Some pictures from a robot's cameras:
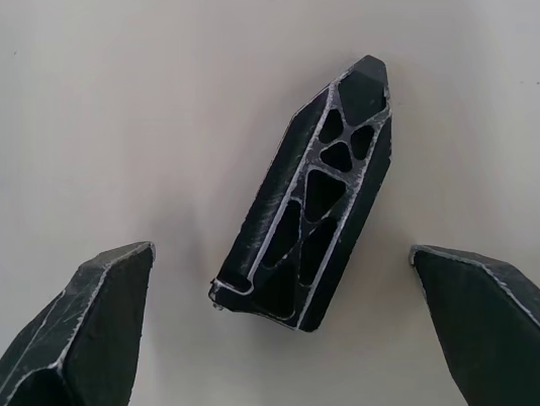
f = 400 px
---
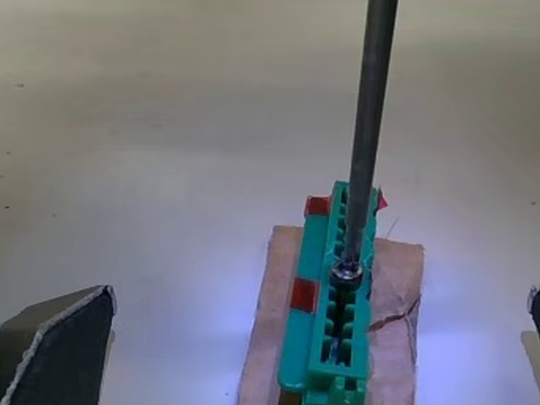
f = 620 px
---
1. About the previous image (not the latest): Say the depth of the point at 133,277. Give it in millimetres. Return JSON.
{"estimate_mm": 86}
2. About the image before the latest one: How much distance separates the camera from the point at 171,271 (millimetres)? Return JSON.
{"estimate_mm": 109}
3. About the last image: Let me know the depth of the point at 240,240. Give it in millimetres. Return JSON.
{"estimate_mm": 129}
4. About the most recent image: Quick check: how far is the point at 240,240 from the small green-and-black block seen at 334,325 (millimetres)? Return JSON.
{"estimate_mm": 37}
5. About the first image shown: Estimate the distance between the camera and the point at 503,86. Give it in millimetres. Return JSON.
{"estimate_mm": 112}
